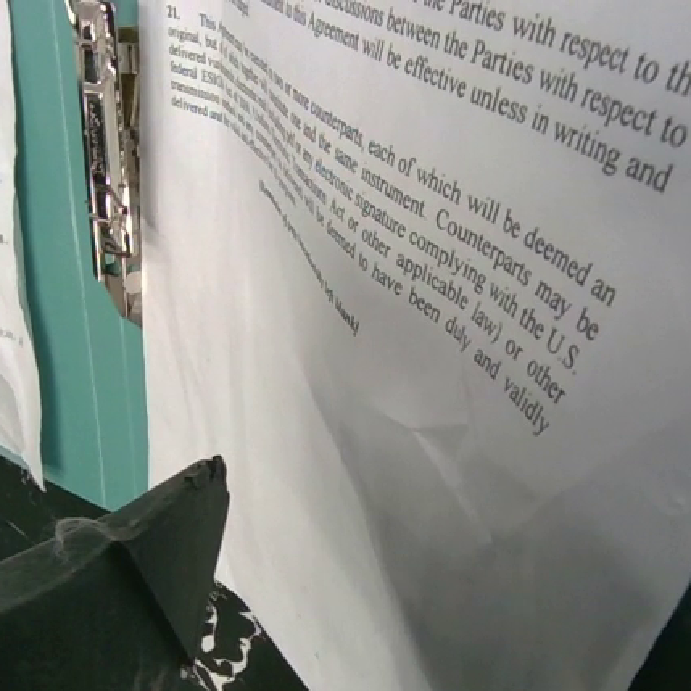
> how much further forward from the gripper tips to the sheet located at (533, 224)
~4.8 cm
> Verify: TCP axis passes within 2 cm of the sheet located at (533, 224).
no
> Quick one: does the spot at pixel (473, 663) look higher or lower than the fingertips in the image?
lower
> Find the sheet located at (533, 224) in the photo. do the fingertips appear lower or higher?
lower
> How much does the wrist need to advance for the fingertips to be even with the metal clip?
~11.2 cm
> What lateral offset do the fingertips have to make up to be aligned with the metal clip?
6.9 cm to the left
